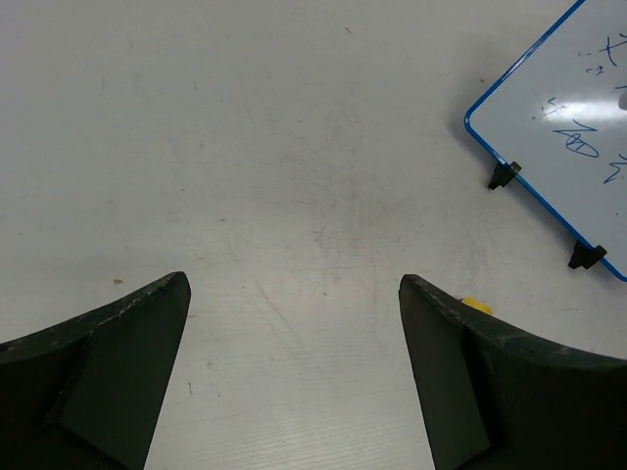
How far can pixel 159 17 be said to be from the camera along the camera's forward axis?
41.5 cm

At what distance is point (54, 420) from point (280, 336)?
0.938 feet

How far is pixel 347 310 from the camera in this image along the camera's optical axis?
37.9 cm

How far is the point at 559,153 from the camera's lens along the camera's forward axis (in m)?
0.458

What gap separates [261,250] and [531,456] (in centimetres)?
31.8

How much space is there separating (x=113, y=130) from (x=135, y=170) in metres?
0.047

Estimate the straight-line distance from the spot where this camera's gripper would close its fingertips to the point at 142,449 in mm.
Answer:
73

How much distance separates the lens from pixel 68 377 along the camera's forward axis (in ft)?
0.256

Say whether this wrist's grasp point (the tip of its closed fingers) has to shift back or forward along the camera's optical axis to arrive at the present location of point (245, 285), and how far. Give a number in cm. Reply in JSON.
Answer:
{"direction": "forward", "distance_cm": 20.8}

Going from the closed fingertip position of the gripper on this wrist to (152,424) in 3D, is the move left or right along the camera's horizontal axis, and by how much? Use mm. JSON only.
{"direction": "left", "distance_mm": 43}

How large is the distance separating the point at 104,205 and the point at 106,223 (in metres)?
0.018

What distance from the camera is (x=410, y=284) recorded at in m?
0.132

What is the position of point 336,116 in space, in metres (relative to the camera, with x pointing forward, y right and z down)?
(0.446, 0.035, -0.143)

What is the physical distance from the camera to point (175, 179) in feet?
1.208

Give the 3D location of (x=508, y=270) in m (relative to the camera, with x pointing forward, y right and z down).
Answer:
(0.452, 0.240, 0.038)

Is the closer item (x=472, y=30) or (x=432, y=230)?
(x=432, y=230)

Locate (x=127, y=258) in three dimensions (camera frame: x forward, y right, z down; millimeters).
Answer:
(335, -156, 18)

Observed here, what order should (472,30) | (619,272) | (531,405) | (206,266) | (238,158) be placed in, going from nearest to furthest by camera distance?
(531,405) < (206,266) < (238,158) < (619,272) < (472,30)

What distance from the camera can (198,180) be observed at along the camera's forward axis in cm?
37.4

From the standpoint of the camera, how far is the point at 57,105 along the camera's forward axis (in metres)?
0.355

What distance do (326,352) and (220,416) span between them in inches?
4.24

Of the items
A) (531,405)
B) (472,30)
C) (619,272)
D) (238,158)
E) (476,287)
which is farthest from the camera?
(472,30)

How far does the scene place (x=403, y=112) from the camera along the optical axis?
1.568 feet

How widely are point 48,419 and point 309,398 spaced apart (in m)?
0.297

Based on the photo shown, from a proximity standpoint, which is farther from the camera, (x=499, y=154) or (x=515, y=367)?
(x=499, y=154)

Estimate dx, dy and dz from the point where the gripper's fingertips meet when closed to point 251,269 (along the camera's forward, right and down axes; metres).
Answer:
(0.214, -0.046, 0.013)

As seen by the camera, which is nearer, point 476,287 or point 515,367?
point 515,367
